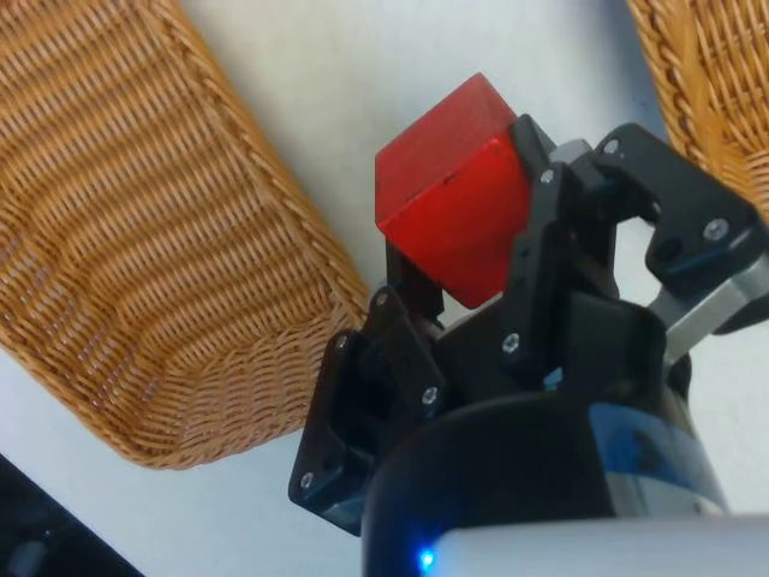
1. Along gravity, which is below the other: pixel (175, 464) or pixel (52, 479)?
pixel (52, 479)
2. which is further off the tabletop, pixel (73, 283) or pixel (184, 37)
pixel (184, 37)
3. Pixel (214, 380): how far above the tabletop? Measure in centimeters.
1.9 cm
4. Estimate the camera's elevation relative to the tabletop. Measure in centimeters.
36.2 cm
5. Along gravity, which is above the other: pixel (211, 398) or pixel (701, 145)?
pixel (701, 145)
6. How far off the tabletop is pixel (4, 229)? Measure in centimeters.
2.2 cm
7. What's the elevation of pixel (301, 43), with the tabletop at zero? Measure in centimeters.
0.0 cm
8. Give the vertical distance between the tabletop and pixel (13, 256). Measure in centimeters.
2.8 cm
